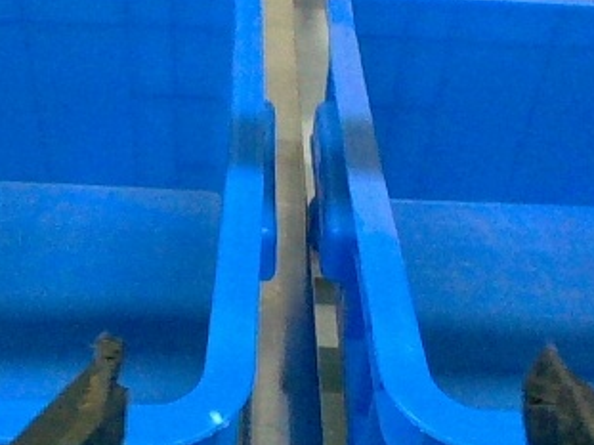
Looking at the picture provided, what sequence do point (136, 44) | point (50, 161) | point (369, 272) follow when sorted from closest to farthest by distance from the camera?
point (369, 272), point (136, 44), point (50, 161)

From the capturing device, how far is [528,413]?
0.336 feet

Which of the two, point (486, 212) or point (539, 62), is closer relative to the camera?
point (539, 62)

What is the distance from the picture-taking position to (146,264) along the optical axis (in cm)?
48.6

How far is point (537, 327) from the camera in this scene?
0.486 metres

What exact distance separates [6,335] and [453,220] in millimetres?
308

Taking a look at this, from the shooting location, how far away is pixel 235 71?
0.375 metres

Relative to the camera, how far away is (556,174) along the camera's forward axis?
0.551 metres

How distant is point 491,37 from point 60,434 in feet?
1.459

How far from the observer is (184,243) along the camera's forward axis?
501 mm

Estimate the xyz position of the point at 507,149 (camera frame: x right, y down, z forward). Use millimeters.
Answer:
(144, -50, 534)

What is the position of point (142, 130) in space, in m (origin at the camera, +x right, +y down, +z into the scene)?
(-0.104, -0.061, 0.509)

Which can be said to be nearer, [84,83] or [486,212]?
[84,83]

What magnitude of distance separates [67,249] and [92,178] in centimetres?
6.4

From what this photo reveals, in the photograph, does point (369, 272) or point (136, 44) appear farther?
point (136, 44)

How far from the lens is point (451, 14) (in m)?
0.466

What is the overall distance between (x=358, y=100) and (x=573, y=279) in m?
0.237

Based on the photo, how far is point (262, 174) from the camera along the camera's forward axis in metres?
0.312

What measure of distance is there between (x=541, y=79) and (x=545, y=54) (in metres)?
0.018

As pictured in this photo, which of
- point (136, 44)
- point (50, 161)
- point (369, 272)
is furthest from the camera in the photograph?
point (50, 161)

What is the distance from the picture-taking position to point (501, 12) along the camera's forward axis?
46.6 centimetres

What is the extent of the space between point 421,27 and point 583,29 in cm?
10.1

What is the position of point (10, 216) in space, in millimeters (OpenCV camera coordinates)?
(-194, -4, 510)
